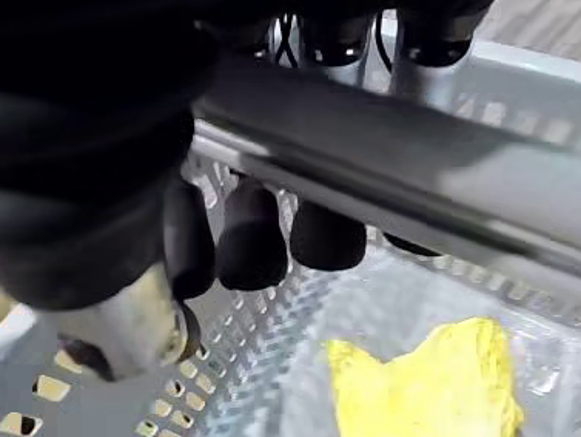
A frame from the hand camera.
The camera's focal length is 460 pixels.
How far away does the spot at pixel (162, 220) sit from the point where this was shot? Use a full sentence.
Measured from the camera, the spot at pixel (162, 220) is 7.2 cm away.
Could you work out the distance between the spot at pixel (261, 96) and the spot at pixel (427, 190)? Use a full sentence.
The vector from the spot at pixel (261, 96) to the spot at pixel (427, 190) has a length of 3.5 cm.
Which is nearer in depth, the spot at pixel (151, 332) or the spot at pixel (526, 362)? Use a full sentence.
Of the two, the spot at pixel (151, 332) and the spot at pixel (526, 362), the one nearest the camera is the spot at pixel (151, 332).
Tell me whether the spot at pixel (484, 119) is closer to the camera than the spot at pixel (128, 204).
nope
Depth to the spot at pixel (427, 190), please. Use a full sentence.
The distance between the lens and the spot at pixel (427, 190) is 7.8 cm.
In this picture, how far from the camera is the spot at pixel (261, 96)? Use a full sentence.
The distance from the camera to the spot at pixel (261, 96) is 9.0 cm.
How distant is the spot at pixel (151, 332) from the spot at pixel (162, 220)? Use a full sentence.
A string stretched from the spot at pixel (162, 220) to the spot at pixel (151, 332) would measure 2.5 cm.
